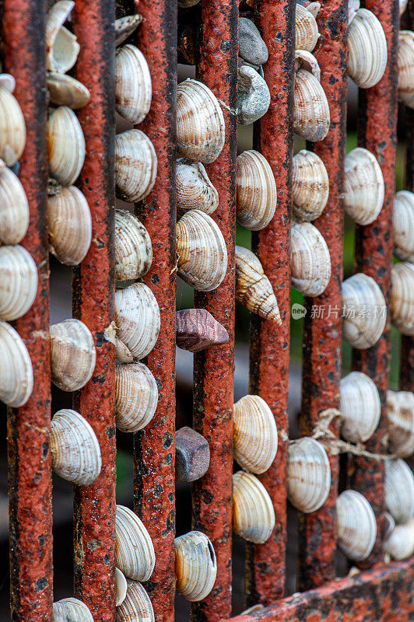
how long the seashell @ x=198, y=122 in real life
Use centimetres.
Looks like 3.9 cm.
Please, the length of the white seashell @ x=75, y=448? Use centimetres.
around 3.5 cm
